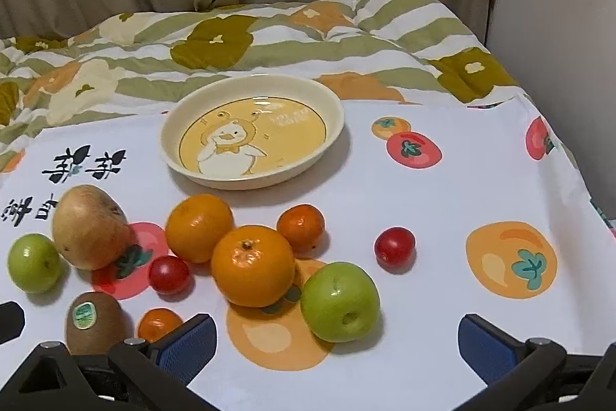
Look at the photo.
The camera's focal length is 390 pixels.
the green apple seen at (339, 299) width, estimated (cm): 5
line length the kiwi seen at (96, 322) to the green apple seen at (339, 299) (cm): 17
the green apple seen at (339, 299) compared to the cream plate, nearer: green apple
